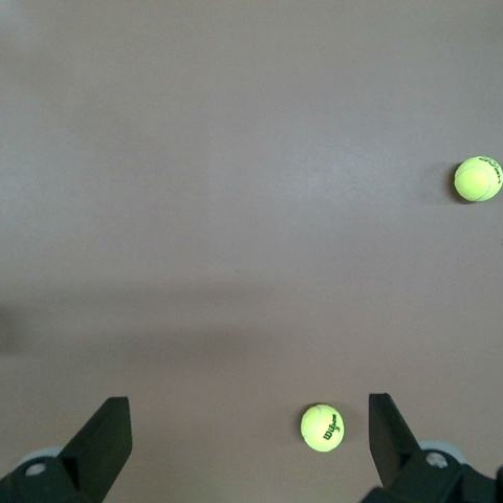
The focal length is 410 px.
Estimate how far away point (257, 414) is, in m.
0.676
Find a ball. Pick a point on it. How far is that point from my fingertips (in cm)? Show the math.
Where the fingertips would meet: pixel (250, 400), depth ≈ 16.4 cm
Ball: pixel (478, 177), depth ≈ 58.9 cm
Ahead = object depth - fingertip depth = 58.9 - 16.4 = 42.5 cm
Right of the fingertips ≈ 30.5 cm
Down from the fingertips ≈ -17.0 cm
Straight-line distance = sqrt(ahead^2 + right^2 + down^2) = sqrt(42.5^2 + 30.5^2 + (-17.0)^2) = 55.0 cm
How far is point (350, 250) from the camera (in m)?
0.651
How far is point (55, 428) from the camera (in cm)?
67.7
